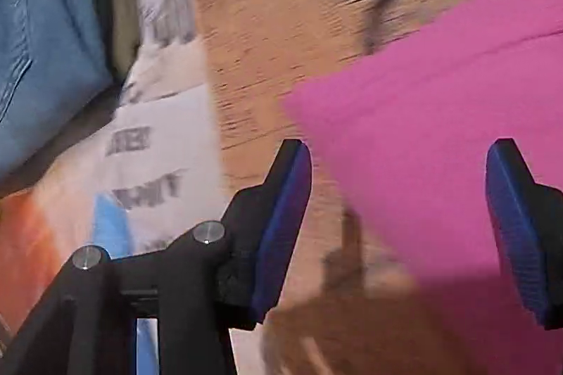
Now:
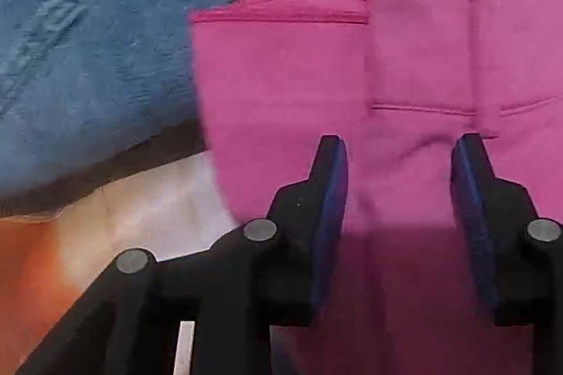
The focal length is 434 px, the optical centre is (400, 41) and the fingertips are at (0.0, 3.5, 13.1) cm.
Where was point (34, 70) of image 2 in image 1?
[12, 97]
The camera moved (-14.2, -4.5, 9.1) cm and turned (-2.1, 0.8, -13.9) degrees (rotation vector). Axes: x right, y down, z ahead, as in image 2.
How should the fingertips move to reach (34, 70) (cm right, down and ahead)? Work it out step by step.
In image 1: (12, 97)
Lens distortion: too large to triangulate
Estimated depth ≈ 11.2 cm
Right of the camera ≈ -13.0 cm
Down from the camera ≈ 1.1 cm
From the fingertips = (right, down, depth) − fingertips = (-13.0, 1.1, 11.2) − (0.0, 3.5, 13.1) = (-13.0, -2.4, -1.9) cm
Between the fingers? no
